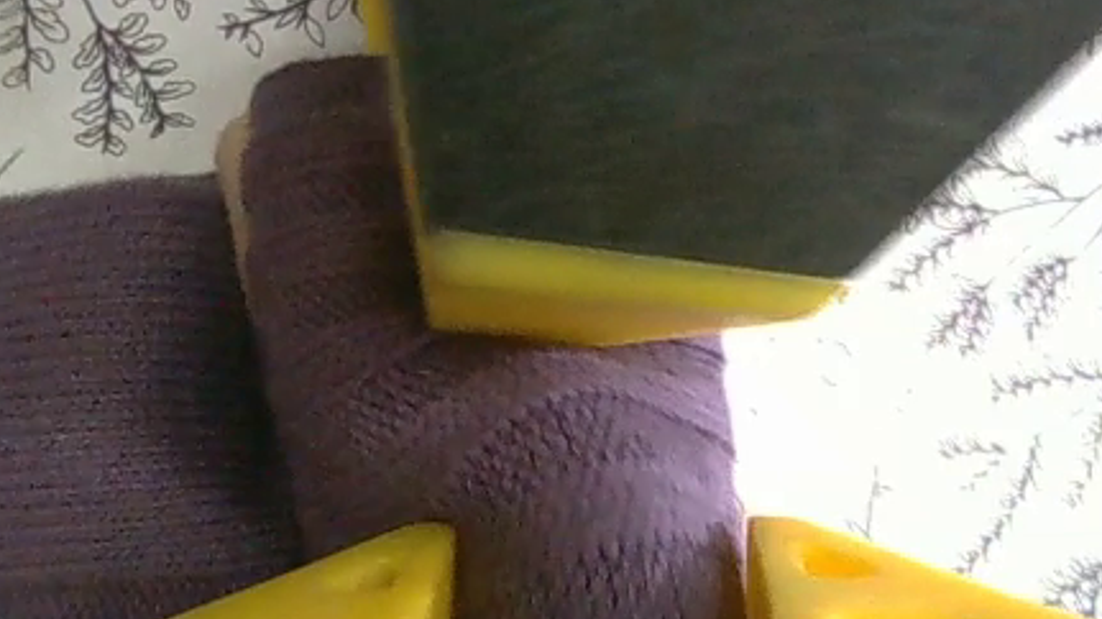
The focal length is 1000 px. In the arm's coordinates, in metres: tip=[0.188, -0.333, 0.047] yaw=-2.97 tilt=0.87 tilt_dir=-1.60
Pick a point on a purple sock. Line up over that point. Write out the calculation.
Purple sock: at (574, 461)
Spot straight below the gripper: (600, 571)
Error right in the image ≈ -0.005 m
Error up in the image ≈ 0.009 m
Image right, in the arm's axes = (cos(yaw), sin(yaw)) = (cos(-2.97), sin(-2.97)) = (-0.985, -0.171)
Image up, in the arm's axes = (-sin(yaw), cos(yaw)) = (0.171, -0.985)
Move = error right · image right + error up · image up = -0.005 · (-0.985, -0.171) + 0.009 · (0.171, -0.985) = (0.006, -0.008) m
Target = tip + move = (0.188, -0.333) + (0.006, -0.008) = (0.194, -0.341) m
Length of the move = √(0.006² + (-0.008)²) = 0.010 m
Already lined up (within 0.02 m)? 0.010 < 0.02, so yes
